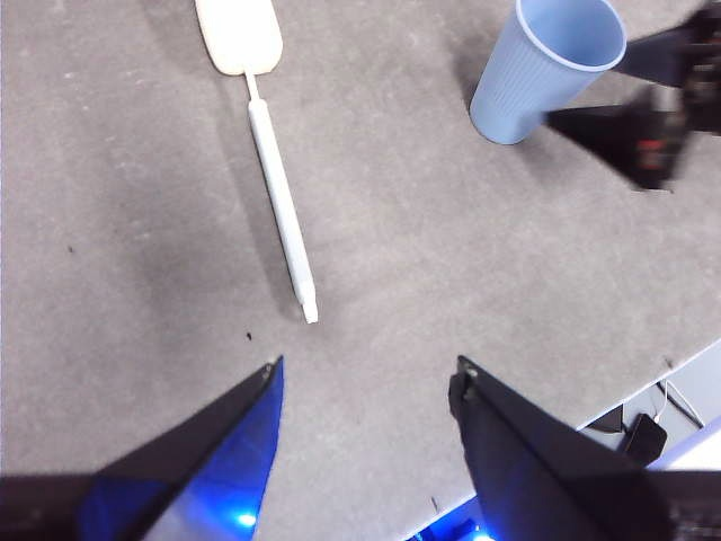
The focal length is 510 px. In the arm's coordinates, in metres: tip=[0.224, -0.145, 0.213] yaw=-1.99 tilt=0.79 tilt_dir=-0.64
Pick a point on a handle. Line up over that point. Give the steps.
Handle: at (286, 219)
Spot straight below the gripper: (299, 445)
Error right in the picture: about -0.019 m
Error up in the picture: about 0.145 m
Picture right, in the arm's axes = (cos(yaw), sin(yaw)) = (cos(-1.99), sin(-1.99)) = (-0.407, -0.913)
Picture up, in the arm's axes = (-sin(yaw), cos(yaw)) = (0.913, -0.407)
Move = error right * picture right + error up * picture up = -0.019 * (-0.407, -0.913) + 0.145 * (0.913, -0.407) = (0.140, -0.042) m
Goal = tip + move = (0.224, -0.145) + (0.140, -0.042) = (0.364, -0.187) m
Distance to move = sqrt(0.140^2 + (-0.042)^2) = 0.146 m
Lined up to begin with (within 0.02 m)? 0.146 >= 0.02, so no
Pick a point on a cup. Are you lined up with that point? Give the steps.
Cup: at (514, 100)
Spot straight below the gripper: (299, 445)
Error right in the picture: about 0.146 m
Error up in the picture: about 0.248 m
Picture right, in the arm's axes = (cos(yaw), sin(yaw)) = (cos(-1.99), sin(-1.99)) = (-0.407, -0.913)
Picture up, in the arm's axes = (-sin(yaw), cos(yaw)) = (0.913, -0.407)
Move = error right * picture right + error up * picture up = 0.146 * (-0.407, -0.913) + 0.248 * (0.913, -0.407) = (0.167, -0.234) m
Goal = tip + move = (0.224, -0.145) + (0.167, -0.234) = (0.391, -0.379) m
Distance to move = sqrt(0.167^2 + (-0.234)^2) = 0.287 m
Lined up (within 0.02 m)? 0.287 >= 0.02, so no
